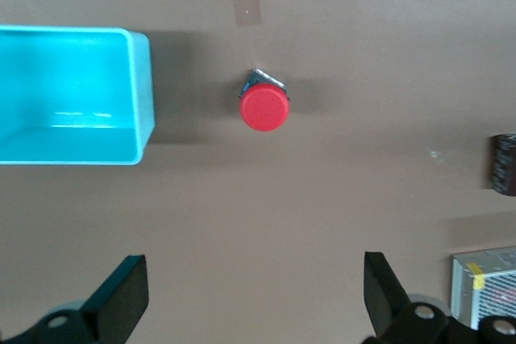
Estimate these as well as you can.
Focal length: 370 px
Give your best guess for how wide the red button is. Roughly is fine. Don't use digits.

four centimetres

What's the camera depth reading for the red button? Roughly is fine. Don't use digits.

twenty-nine centimetres

